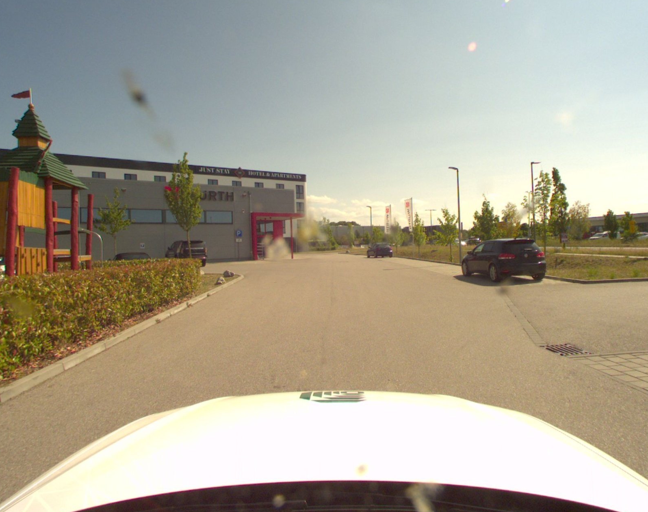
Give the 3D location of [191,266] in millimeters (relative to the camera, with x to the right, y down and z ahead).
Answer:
(-3703, 281, 11036)

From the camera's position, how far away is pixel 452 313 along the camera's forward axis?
8190mm

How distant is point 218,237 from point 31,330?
30548mm

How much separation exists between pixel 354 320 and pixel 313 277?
9667 mm

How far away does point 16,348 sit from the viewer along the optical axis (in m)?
4.71

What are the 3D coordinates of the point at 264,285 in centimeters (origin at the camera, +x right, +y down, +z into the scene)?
(-223, 106, 1472)

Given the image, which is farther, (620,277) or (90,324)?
(620,277)

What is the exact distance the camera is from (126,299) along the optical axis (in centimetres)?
729

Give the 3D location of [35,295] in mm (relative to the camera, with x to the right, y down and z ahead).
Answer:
(-3533, 473, 4858)

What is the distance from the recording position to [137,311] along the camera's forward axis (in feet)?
26.7

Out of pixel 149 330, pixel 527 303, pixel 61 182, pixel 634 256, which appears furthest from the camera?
pixel 634 256

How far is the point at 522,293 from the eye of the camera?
10561mm

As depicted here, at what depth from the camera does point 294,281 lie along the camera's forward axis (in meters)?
15.7

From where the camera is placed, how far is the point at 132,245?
3079 centimetres

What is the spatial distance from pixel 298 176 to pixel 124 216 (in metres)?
47.8

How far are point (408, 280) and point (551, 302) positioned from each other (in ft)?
20.3

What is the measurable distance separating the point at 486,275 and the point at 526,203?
902 cm

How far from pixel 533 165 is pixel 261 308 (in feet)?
95.2

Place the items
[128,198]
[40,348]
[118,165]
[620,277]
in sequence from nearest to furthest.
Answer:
[40,348], [620,277], [128,198], [118,165]

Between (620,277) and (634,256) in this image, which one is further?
(634,256)

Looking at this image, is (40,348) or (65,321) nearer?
(40,348)

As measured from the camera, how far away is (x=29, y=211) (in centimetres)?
898

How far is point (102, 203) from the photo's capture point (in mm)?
29782
